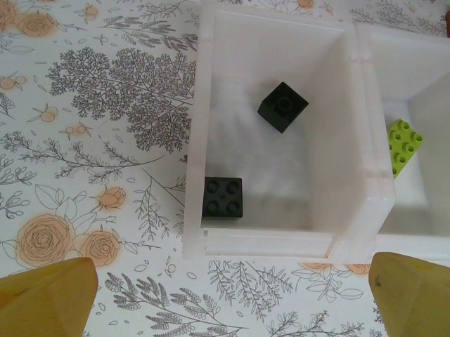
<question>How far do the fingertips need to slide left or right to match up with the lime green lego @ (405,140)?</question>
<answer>Right: 16.5 cm.</answer>
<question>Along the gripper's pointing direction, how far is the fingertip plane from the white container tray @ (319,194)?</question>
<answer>13.0 cm.</answer>
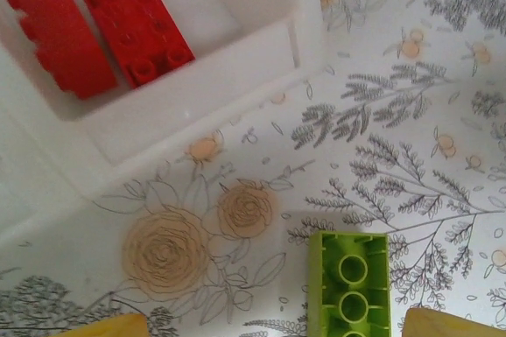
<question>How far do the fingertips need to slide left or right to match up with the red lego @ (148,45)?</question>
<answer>Left: 5.7 cm.</answer>
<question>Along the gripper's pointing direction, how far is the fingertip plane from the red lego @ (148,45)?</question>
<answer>9.9 cm.</answer>
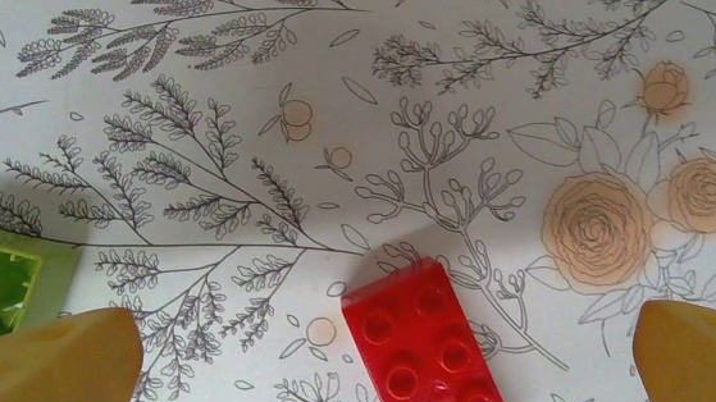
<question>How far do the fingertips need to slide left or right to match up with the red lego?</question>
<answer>Right: 1.0 cm.</answer>
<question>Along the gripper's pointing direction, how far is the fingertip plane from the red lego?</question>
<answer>3.0 cm.</answer>
